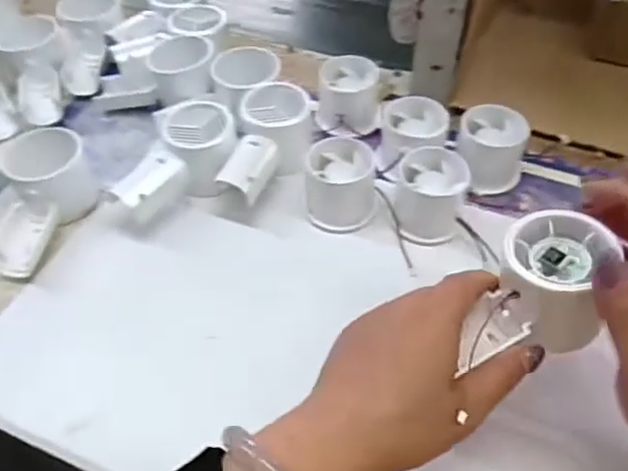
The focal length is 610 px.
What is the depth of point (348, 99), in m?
0.520
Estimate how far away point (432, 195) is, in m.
0.428
